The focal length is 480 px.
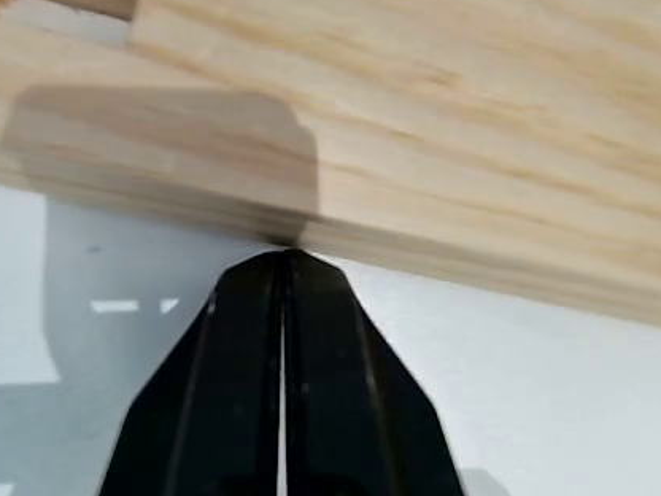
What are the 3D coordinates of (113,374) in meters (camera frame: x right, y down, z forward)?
(-0.043, 0.025, 0.092)

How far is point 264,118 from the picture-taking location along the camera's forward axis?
0.247ft

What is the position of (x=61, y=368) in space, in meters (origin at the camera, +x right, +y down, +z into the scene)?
(-0.053, 0.024, 0.091)

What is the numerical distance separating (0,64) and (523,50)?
0.282 feet

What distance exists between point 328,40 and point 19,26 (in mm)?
47

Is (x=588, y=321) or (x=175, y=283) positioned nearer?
(x=175, y=283)

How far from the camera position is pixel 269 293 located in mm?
85

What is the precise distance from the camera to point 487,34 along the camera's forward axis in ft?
0.287

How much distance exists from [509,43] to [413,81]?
0.020 m

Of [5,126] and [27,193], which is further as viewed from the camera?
[27,193]

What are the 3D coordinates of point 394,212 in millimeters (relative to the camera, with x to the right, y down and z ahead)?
(10, -6, 79)

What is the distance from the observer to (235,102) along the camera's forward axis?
74mm

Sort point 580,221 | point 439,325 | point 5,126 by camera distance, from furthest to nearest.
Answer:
point 439,325 → point 580,221 → point 5,126

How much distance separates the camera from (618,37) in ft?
0.313

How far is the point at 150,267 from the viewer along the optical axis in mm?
95

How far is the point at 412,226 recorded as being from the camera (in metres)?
0.080

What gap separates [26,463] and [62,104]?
68mm

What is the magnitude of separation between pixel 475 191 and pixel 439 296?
0.033m

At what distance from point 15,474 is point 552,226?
0.108 metres

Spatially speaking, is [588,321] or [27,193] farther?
[588,321]

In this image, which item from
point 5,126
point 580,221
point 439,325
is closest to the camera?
point 5,126

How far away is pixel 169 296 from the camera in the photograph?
96mm

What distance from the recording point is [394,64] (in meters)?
0.082
